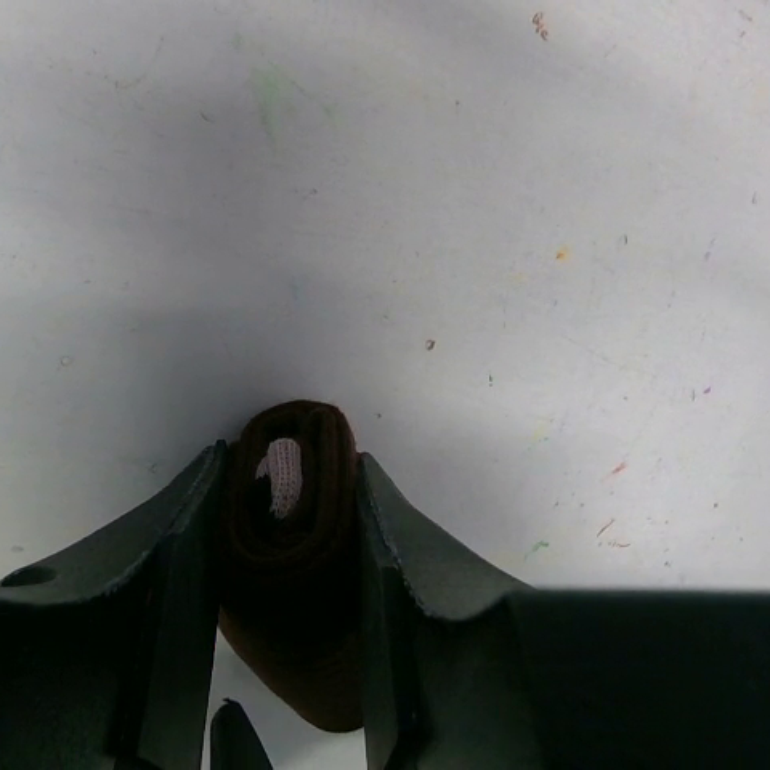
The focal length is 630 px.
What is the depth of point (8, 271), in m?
0.117
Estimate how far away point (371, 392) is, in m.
0.163
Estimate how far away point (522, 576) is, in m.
0.227
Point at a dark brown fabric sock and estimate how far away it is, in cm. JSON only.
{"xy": [289, 570], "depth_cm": 12.8}
